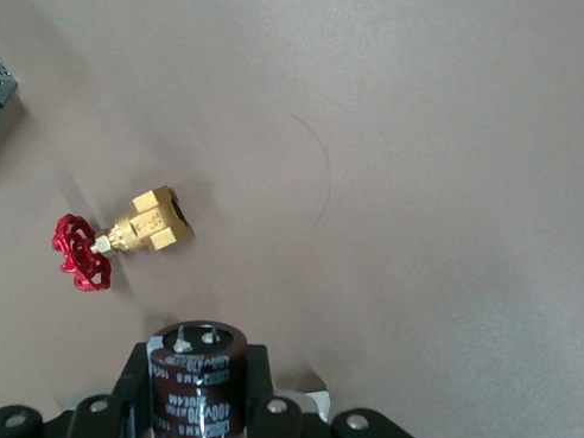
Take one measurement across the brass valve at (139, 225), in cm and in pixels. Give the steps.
Actual span ≈ 5.6 cm
Edges: (93, 244), (179, 210)
Span in the image = sqrt((179 - 93)^2 + (244 - 210)^2) = 92 px
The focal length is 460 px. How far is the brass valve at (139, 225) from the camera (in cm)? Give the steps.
Depth = focal length * actual span / span in the image = 460 * 5.6 / 92 = 28.0 cm
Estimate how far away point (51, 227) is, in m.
0.321
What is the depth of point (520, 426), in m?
0.256
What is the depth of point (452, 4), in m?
0.229
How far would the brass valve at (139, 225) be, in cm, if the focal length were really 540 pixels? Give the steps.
Depth = focal length * actual span / span in the image = 540 * 5.6 / 92 = 32.9 cm
